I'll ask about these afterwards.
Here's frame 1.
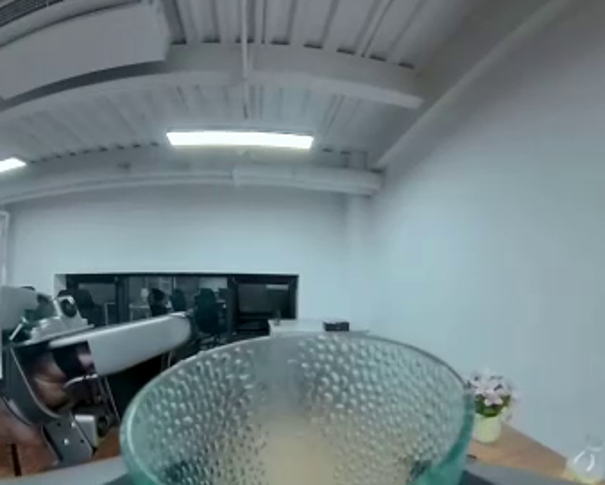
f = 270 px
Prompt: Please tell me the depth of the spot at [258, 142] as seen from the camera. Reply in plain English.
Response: The camera depth at the spot at [258, 142] is 2.18 meters.

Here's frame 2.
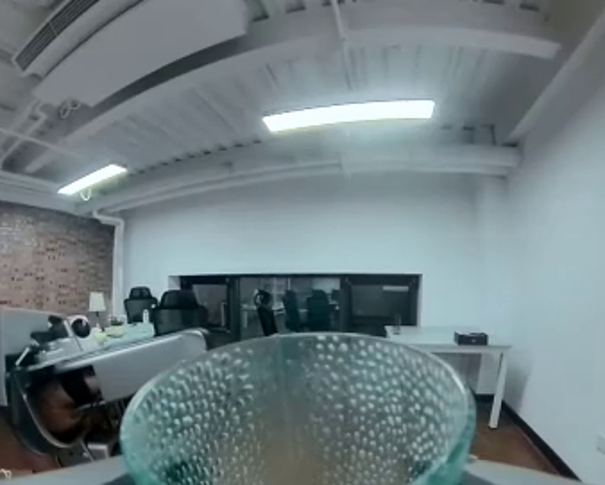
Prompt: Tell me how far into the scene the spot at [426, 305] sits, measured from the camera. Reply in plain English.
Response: The spot at [426, 305] lies at roughly 2.79 meters from the camera.

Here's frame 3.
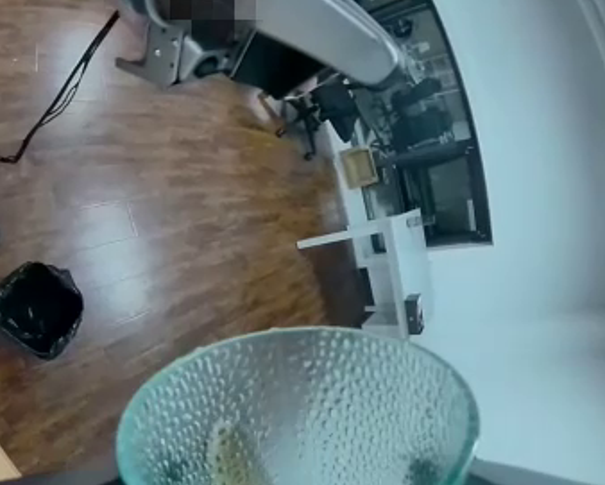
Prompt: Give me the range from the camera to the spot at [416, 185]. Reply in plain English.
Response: The camera is separated from the spot at [416, 185] by 3.03 meters.

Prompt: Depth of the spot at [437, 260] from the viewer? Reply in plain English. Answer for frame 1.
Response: The spot at [437, 260] sits 1.92 meters from the camera.

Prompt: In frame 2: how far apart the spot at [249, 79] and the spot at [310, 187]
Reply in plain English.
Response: In the real scene, the spot at [249, 79] and the spot at [310, 187] are separated by 1.46 meters, point to point.

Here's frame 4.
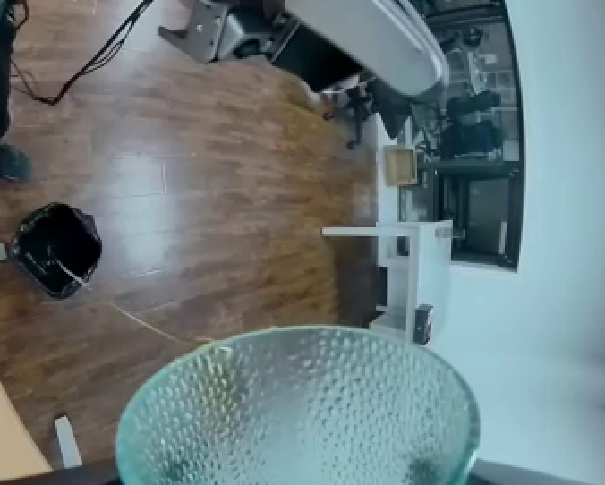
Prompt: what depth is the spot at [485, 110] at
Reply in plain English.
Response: The camera sees the spot at [485, 110] at a depth of 3.13 meters.

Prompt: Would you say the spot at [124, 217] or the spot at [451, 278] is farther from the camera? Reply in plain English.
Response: Looking at the spot at [124, 217] and the spot at [451, 278], the one further back is the spot at [451, 278].

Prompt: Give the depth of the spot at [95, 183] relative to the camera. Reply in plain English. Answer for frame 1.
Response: From where the picture was taken, the spot at [95, 183] is about 2.74 meters away.

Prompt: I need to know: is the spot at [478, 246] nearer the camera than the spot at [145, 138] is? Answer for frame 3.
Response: No

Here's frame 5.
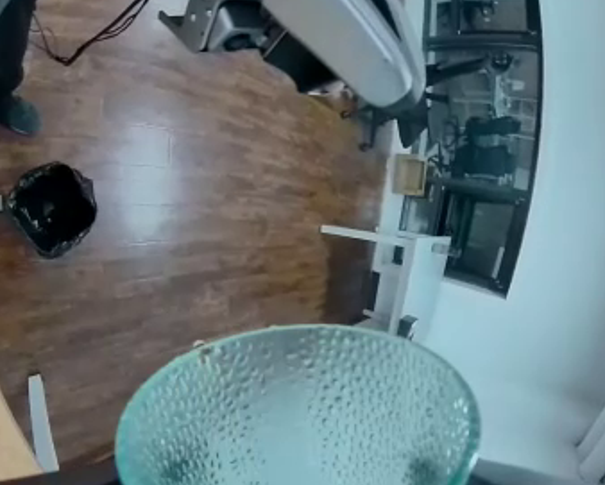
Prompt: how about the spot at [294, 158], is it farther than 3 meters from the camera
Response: No

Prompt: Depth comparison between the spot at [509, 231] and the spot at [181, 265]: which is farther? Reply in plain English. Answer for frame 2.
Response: Of the spot at [509, 231] and the spot at [181, 265], the one with the larger depth is the spot at [181, 265].

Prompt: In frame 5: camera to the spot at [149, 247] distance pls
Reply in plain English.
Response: The spot at [149, 247] appears at a camera distance of 1.18 meters.

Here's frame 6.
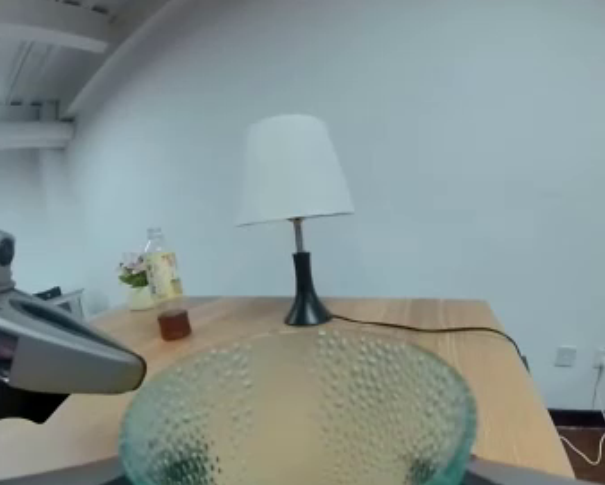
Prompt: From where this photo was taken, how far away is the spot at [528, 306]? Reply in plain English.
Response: The estimated depth of the spot at [528, 306] from the camera is 0.89 meters.

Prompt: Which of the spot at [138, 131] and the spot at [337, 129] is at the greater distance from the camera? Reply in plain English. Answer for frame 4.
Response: Between the spot at [138, 131] and the spot at [337, 129], the object deeper in the scene is the spot at [337, 129].

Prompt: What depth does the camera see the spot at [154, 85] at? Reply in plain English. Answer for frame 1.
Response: The photo places the spot at [154, 85] at a depth of 1.77 meters.

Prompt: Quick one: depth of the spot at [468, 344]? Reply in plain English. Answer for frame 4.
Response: The spot at [468, 344] lies at roughly 2.21 meters from the camera.

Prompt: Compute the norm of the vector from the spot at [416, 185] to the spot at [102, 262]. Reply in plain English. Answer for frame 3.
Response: As the crow flies, the spot at [416, 185] to the spot at [102, 262] is 3.01 meters.

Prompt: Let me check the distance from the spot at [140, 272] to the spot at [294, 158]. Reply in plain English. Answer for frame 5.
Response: Taking depth into account, the spot at [140, 272] and the spot at [294, 158] are 1.16 meters apart.

